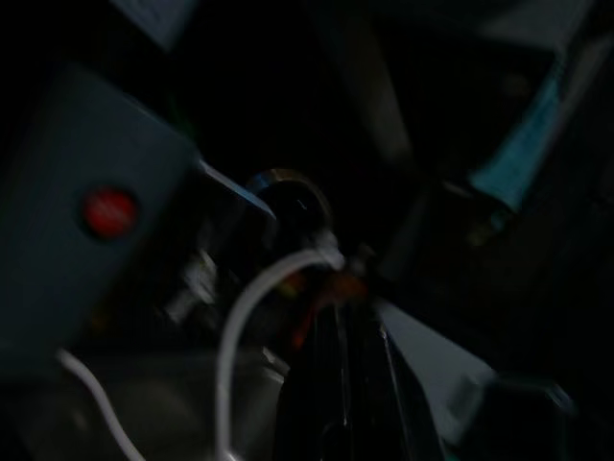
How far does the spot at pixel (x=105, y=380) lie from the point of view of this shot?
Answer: Approximately 397 millimetres.
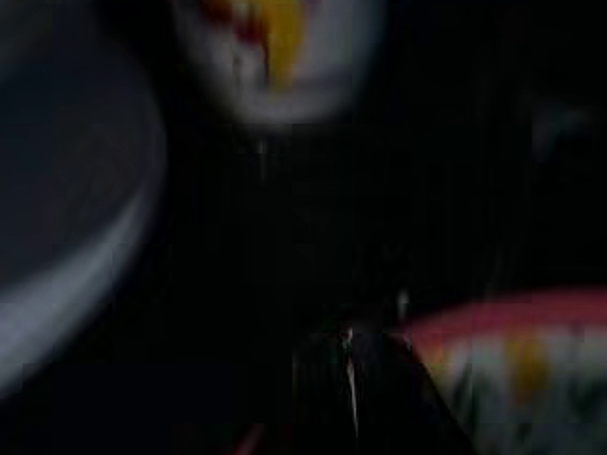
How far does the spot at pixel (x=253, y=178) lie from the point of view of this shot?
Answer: Approximately 260 millimetres.
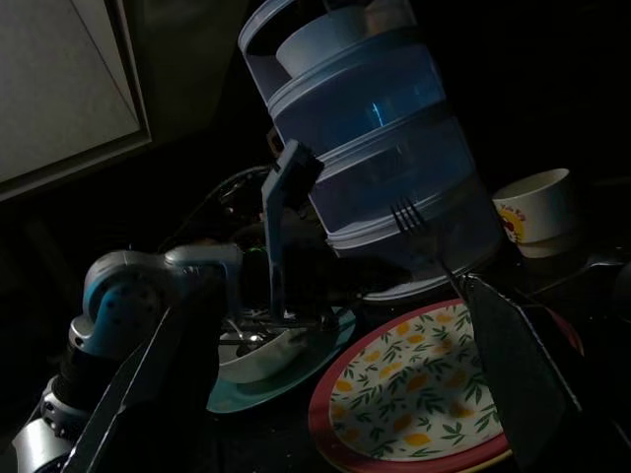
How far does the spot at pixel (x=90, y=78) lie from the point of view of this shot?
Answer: Approximately 1072 millimetres.
